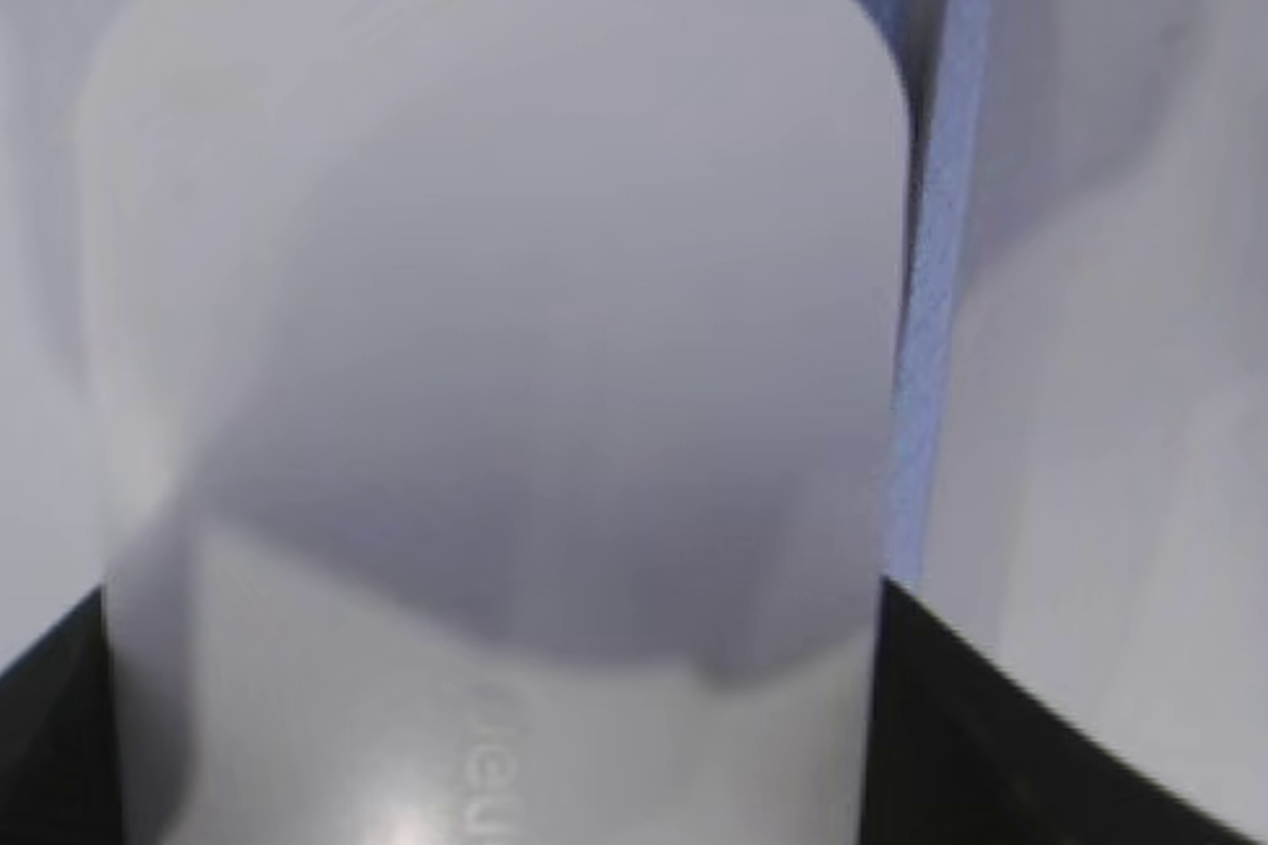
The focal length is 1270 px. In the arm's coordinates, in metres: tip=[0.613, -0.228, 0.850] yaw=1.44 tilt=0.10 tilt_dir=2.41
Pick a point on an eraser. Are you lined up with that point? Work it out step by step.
Eraser: at (496, 327)
Going straight down, the gripper lands at: (488, 649)
Offset right in the image ≈ 0.000 m
Offset up in the image ≈ 0.036 m
Image right, in the arm's axes = (cos(yaw), sin(yaw)) = (cos(1.44), sin(1.44)) = (0.130, 0.991)
Image up, in the arm's axes = (-sin(yaw), cos(yaw)) = (-0.991, 0.130)
Move = offset right · image right + offset up · image up = 0.000 · (0.130, 0.991) + 0.036 · (-0.991, 0.130) = (-0.036, 0.005) m
New position = tip + move = (0.613, -0.228) + (-0.036, 0.005) = (0.577, -0.223) m
Distance to move = √((-0.036)² + 0.005²) = 0.036 m
Lined up (within 0.02 m)? 0.036 ≥ 0.02, so no
